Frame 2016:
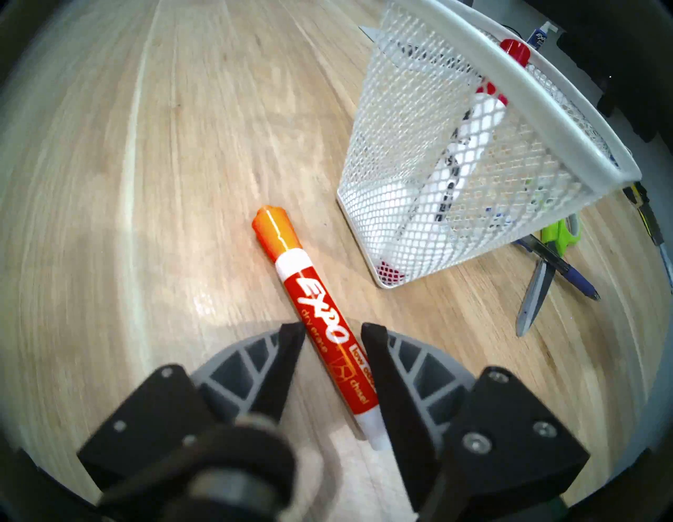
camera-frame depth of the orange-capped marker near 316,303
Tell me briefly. Around 0.114 meters.
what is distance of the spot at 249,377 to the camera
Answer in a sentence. The depth is 0.075 meters.
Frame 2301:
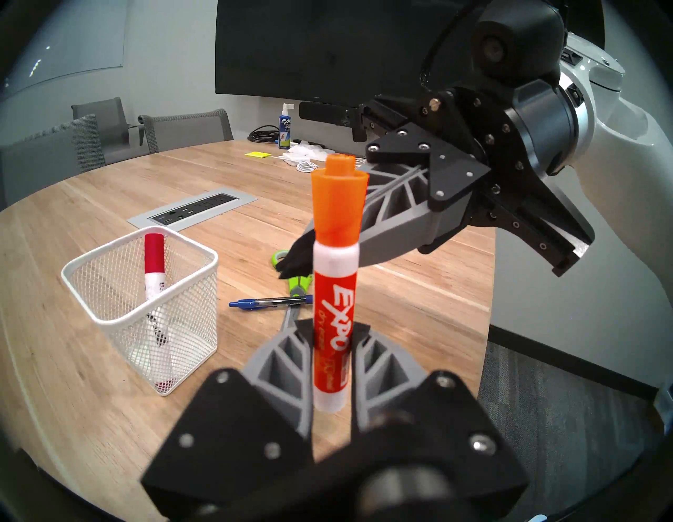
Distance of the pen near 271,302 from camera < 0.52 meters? yes
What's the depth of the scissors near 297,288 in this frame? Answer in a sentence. That's 0.329 meters.
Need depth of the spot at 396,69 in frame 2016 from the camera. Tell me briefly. Depth: 0.077 meters.
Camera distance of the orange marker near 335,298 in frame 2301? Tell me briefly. Close to 0.100 meters.
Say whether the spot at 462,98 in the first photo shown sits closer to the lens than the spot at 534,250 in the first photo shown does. yes
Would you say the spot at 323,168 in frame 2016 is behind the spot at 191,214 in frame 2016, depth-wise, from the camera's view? yes
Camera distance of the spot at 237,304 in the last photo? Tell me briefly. About 0.287 meters.
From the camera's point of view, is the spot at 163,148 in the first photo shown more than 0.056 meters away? yes
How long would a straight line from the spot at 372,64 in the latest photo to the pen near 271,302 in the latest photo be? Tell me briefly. About 0.994 meters, straight-line.
